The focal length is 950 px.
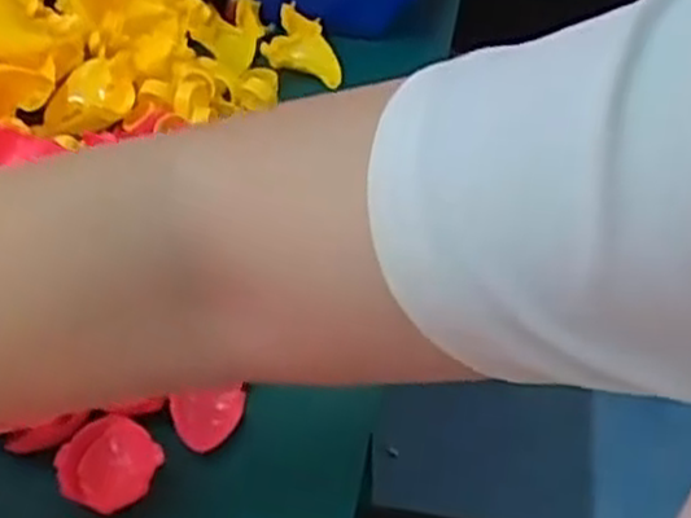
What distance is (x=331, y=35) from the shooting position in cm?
71.6

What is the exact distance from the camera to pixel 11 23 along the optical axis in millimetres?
618

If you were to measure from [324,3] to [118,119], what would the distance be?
182 mm

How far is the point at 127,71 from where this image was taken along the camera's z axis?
2.034ft

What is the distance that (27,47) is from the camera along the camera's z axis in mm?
625

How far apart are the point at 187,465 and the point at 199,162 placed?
198 mm

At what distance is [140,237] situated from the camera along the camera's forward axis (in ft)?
0.918

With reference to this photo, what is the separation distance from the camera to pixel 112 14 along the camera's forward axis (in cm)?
69.2

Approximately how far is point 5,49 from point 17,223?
38.5cm

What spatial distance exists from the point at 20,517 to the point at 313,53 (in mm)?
382

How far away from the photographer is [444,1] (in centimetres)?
74.7

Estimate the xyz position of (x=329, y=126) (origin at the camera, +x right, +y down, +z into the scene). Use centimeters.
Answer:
(-0.5, -4.0, 28.7)

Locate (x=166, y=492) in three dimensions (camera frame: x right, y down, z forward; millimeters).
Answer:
(-80, 104, 424)

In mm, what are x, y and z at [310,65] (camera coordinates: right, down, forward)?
(-25, -138, 680)

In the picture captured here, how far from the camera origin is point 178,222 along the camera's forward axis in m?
0.279

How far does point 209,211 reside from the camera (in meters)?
0.279
